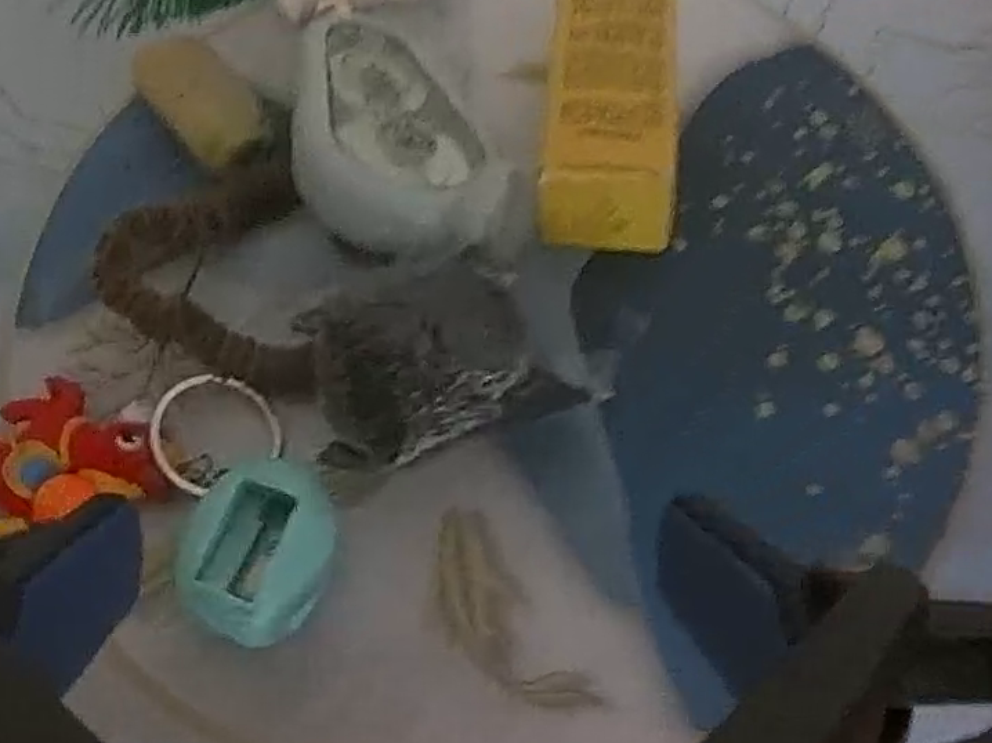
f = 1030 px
(1) For the teal sharpener to come late in a sideways sweep across the picture, which side should the sweep start on, right or left?
Solution: right
(2) Would rotating the camera to the left push the teal sharpener further from the centre of view?
Solution: no
